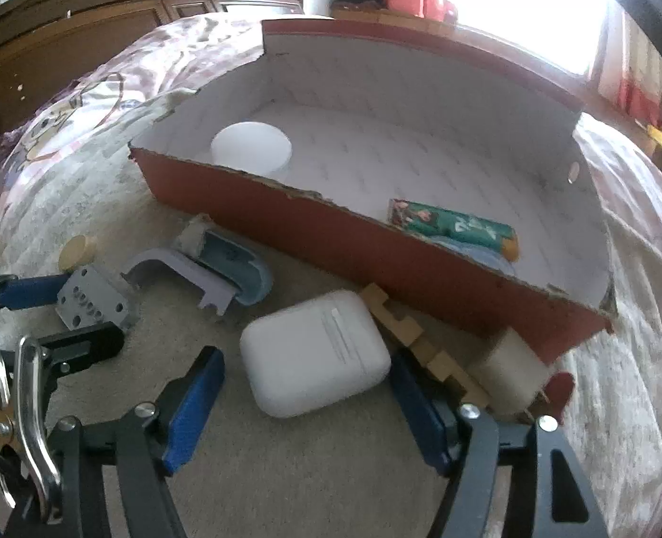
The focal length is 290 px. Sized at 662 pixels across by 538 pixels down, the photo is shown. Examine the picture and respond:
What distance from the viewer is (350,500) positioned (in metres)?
0.087

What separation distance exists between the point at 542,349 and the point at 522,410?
0.107ft

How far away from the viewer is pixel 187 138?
0.604 feet

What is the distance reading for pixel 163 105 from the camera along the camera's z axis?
0.893ft

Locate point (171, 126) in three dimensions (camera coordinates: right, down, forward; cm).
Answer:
(-11.0, -10.3, 16.6)

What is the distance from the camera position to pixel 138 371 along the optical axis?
11.2cm

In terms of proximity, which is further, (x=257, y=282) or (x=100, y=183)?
(x=100, y=183)

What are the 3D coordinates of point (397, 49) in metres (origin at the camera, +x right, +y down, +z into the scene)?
(0.054, -0.166, 0.171)

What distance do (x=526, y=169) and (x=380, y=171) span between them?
0.134 meters

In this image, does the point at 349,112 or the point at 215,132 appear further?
the point at 349,112

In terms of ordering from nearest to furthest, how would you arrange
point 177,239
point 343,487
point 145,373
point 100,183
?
point 343,487
point 145,373
point 177,239
point 100,183

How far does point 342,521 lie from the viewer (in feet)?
0.268

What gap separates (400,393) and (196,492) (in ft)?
0.310

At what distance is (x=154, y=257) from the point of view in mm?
128

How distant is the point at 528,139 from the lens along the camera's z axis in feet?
0.567

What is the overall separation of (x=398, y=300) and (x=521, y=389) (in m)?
0.069

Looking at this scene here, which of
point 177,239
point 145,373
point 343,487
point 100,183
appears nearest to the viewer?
point 343,487

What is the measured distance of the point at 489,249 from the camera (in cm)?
13.7

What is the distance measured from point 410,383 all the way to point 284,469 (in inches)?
2.35

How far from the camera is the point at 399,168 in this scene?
19.0 cm

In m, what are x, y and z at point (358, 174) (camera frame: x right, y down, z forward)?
(0.018, -0.062, 0.184)

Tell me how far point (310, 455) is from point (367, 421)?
0.027m

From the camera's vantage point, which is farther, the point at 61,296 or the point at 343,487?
the point at 61,296
